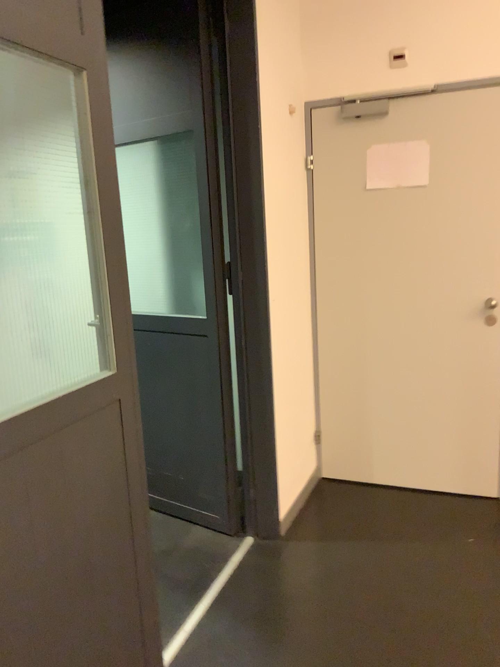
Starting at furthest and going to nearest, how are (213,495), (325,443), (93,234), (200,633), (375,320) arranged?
(325,443)
(375,320)
(213,495)
(200,633)
(93,234)

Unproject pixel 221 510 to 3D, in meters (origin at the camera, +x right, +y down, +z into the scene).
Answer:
(-0.14, 0.85, 2.64)

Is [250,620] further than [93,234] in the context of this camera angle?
Yes

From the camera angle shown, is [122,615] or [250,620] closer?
[122,615]

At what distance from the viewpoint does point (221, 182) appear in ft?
7.70

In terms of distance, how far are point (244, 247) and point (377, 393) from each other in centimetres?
116

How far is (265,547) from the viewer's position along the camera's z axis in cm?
251

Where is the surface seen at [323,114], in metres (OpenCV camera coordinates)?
(0.36, -1.09, 2.81)

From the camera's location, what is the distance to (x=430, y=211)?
2.72 metres

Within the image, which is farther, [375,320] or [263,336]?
[375,320]

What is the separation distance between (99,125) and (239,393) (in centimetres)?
136

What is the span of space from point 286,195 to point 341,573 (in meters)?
1.71

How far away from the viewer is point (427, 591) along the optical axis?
84.8 inches

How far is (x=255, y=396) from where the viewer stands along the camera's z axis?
2.49 m

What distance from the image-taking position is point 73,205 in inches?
56.2

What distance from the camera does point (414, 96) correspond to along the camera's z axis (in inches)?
104

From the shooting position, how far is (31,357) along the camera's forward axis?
1.30 metres

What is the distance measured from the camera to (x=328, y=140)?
2834 millimetres

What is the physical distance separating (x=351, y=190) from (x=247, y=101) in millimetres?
800

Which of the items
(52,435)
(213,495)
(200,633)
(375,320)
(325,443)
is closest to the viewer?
(52,435)

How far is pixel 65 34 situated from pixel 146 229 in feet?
4.30

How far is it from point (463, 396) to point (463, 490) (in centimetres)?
52

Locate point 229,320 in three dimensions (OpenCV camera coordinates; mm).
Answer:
(-97, -49, 2471)
